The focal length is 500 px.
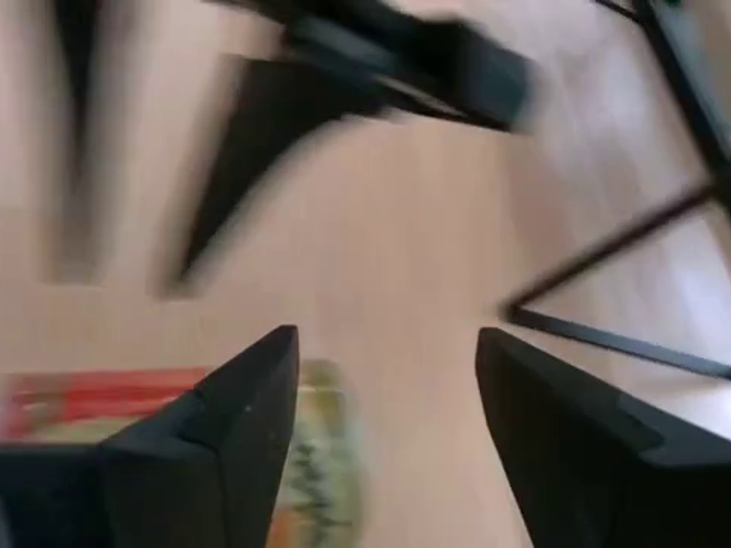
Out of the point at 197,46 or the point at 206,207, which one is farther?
the point at 197,46

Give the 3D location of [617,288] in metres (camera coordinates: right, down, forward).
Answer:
(0.171, 0.010, 0.346)

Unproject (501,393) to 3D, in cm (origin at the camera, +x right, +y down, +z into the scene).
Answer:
(2.5, 2.2, 9.3)

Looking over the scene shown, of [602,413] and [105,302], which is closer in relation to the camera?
[602,413]

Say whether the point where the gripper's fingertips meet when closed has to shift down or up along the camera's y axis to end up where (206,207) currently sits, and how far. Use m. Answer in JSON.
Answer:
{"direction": "up", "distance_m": 0.036}

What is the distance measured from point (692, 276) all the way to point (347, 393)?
30.8 cm

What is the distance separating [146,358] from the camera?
197 millimetres

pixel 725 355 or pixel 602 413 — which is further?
pixel 725 355

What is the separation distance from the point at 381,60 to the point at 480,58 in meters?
0.03

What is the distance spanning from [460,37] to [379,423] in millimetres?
166

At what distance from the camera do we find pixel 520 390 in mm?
87

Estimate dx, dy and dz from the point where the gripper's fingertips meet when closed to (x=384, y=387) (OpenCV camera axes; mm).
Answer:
(4, 36, 129)

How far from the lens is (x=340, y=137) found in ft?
0.97

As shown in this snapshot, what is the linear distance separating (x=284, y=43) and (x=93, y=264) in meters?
0.14

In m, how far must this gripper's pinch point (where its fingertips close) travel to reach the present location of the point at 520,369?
0.03

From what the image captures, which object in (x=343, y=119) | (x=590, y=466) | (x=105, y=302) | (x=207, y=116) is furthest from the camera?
(x=207, y=116)

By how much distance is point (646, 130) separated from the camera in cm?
46.0

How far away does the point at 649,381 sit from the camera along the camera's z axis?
1.050ft

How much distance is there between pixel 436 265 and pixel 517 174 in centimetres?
11.5

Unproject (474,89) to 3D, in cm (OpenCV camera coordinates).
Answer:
(2.8, -4.8, 13.0)

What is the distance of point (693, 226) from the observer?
0.42 metres

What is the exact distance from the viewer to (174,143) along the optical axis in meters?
0.25

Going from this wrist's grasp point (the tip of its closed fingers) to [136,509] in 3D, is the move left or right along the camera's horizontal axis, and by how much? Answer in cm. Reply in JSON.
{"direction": "left", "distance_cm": 2.5}

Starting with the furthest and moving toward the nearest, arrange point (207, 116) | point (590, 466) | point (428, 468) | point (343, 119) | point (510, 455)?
point (207, 116) → point (428, 468) → point (343, 119) → point (510, 455) → point (590, 466)

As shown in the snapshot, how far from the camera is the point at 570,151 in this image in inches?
15.55

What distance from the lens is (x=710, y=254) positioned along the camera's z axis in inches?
16.31

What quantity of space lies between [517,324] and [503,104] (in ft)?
0.58
